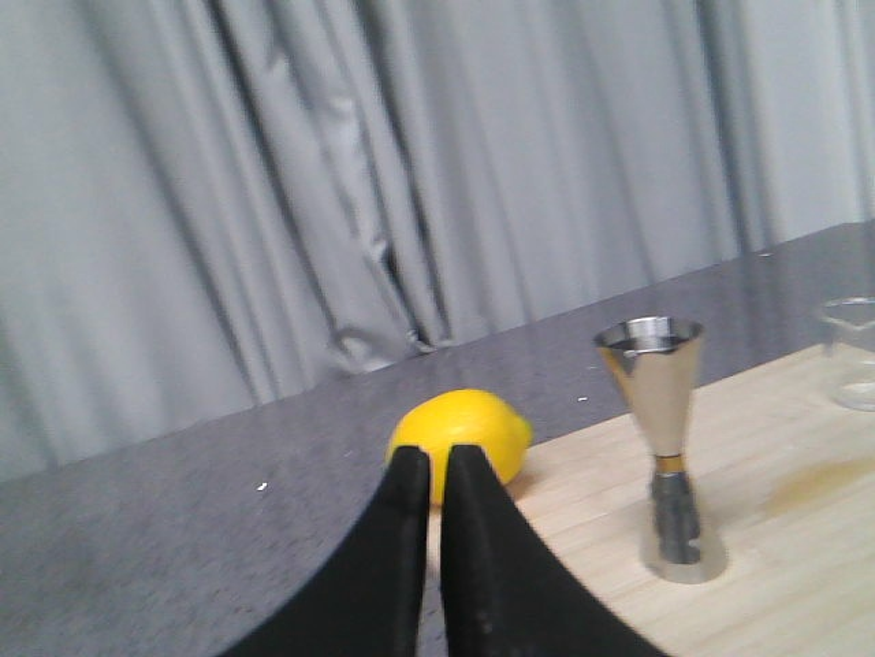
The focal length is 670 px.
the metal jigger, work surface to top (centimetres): 12
